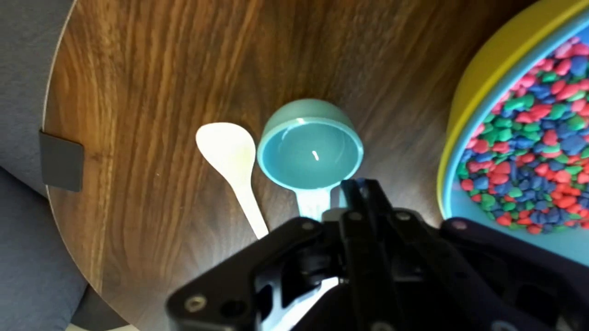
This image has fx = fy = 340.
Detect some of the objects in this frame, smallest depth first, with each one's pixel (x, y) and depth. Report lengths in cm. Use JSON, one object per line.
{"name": "yellow and blue bowl", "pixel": [528, 37], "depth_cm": 12.7}
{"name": "colorful pebble", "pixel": [526, 166], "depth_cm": 19.7}
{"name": "white plastic spoon", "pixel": [229, 148], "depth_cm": 22.4}
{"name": "gray sofa", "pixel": [42, 288], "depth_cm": 110.8}

